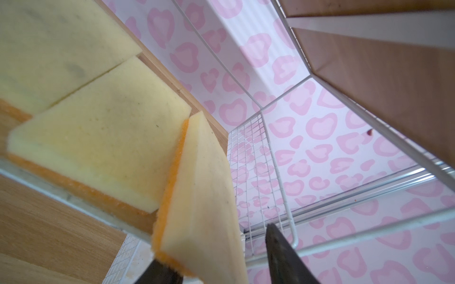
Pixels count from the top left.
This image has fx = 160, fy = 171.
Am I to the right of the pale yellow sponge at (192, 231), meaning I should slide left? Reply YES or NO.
YES
